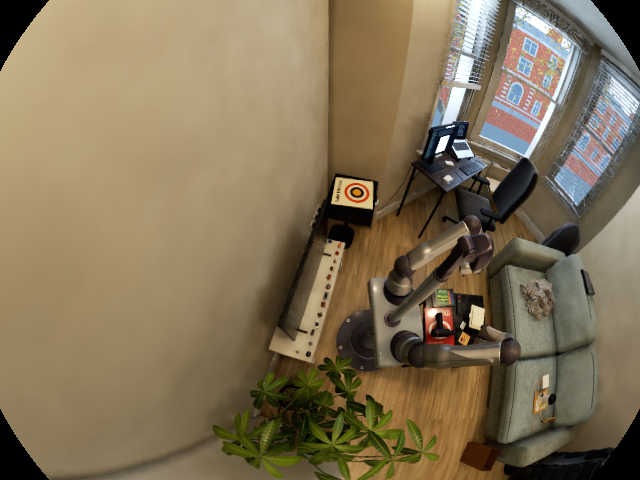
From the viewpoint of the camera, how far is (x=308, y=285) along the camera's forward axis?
1.278 meters

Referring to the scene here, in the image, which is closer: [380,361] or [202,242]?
[202,242]

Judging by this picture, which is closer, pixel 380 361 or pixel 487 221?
pixel 380 361

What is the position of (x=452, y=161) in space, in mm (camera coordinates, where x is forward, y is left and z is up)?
(1872, -1374, 814)

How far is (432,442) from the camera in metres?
0.394

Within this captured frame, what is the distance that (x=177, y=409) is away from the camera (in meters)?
0.446

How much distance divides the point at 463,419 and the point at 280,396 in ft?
5.777

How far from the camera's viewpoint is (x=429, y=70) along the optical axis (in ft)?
3.705

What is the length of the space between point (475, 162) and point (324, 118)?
173.4 centimetres

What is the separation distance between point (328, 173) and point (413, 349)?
1.692 metres

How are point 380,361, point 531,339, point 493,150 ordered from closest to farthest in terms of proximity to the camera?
point 380,361 → point 531,339 → point 493,150

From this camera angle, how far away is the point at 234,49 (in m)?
0.395

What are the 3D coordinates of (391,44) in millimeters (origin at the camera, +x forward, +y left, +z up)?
(933, -452, 1237)

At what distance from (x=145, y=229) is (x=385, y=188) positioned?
2027 millimetres

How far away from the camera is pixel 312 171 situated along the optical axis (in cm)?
148.4

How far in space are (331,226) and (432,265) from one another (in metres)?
1.170

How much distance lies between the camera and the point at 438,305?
4.480ft

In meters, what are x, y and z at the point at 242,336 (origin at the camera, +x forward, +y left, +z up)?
(0.906, 0.362, -0.450)

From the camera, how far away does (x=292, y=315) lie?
1.019 meters

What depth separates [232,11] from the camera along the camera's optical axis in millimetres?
306

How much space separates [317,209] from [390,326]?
1.208 metres

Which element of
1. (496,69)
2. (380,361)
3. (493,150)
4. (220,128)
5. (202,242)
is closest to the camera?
(220,128)

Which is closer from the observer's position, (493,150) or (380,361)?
(380,361)
